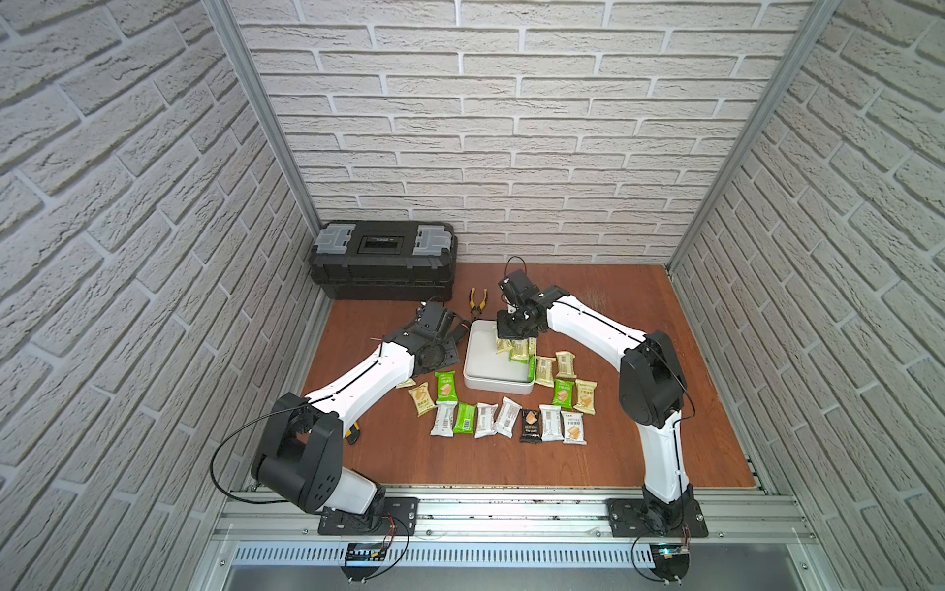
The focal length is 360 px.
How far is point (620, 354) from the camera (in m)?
0.552
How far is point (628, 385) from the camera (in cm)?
54.5
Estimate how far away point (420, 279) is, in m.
1.031
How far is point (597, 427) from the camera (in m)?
0.883
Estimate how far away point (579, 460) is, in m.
0.835
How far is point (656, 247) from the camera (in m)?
1.218
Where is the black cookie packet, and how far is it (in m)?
(531, 420), 0.874 m
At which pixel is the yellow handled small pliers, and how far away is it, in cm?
(475, 313), 109.2 cm
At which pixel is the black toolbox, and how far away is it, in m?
(399, 261), 1.007 m
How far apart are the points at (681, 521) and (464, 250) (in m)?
0.923
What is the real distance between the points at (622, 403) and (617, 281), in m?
0.691
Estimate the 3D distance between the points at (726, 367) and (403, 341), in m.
0.908
